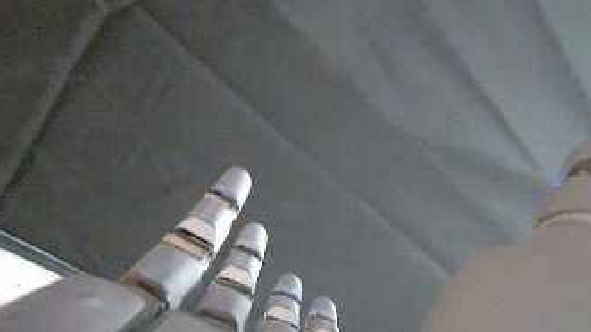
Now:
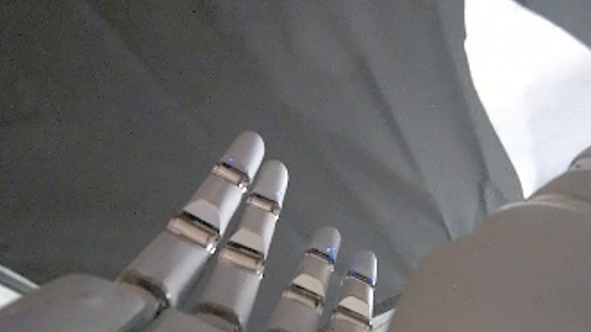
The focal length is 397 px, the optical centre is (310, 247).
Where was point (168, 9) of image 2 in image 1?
[284, 69]
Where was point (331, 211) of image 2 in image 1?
[445, 217]
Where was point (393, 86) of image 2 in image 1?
[499, 85]
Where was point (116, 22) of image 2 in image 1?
[243, 90]
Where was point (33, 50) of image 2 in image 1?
[182, 129]
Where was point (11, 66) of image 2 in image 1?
[168, 145]
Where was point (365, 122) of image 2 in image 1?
[472, 125]
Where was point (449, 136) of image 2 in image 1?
[566, 120]
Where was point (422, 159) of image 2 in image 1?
[538, 150]
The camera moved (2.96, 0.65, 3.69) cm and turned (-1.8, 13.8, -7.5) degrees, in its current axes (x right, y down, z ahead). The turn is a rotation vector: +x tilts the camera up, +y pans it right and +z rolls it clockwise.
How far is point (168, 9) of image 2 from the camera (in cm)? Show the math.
Match in image 1: (284, 69)
Lens distortion: small, but non-square pixels can throw off triangulation
Estimated depth: about 39.1 cm
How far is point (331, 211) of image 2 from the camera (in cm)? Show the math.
Match in image 1: (445, 217)
Lens distortion: small
Without the rotation = (445, 217) rotated by (1.8, -13.8, 7.5) degrees = (348, 217)
Shift in x = 348 - 331 = 17 px
Pixels from centre = 348 - 310 = 38 px
Depth = (focal length * move right - pixels from centre * move ahead) / shift = (397 * 2.96 - 38 * 3.69) / 17 = (1175.12 - 140.22) / 17 = 1034.9 / 17 = 60.9 cm
